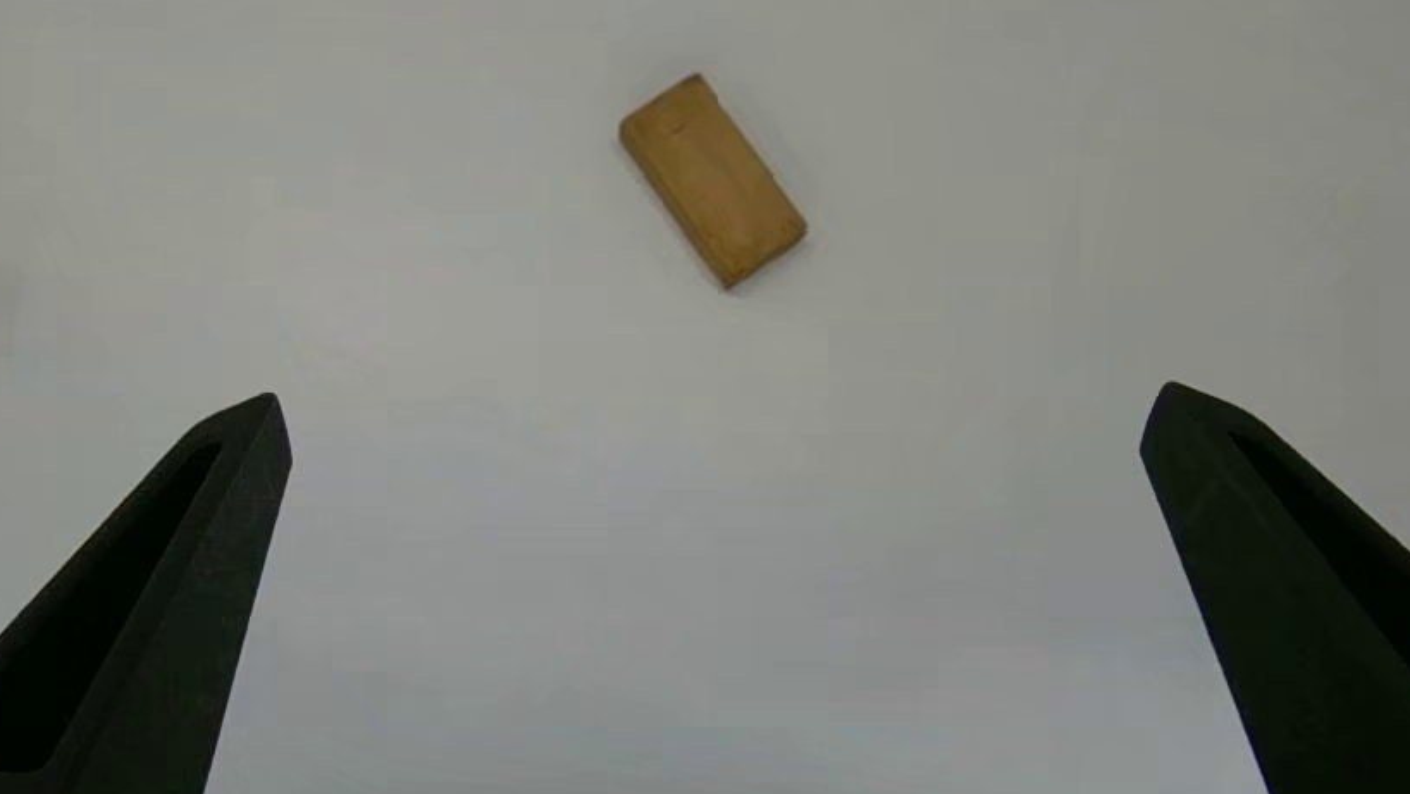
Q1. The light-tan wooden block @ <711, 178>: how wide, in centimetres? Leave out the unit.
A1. 3.3

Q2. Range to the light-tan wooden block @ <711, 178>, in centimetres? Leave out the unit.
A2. 35.4

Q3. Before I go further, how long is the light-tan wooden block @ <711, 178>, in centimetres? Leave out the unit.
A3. 6.3

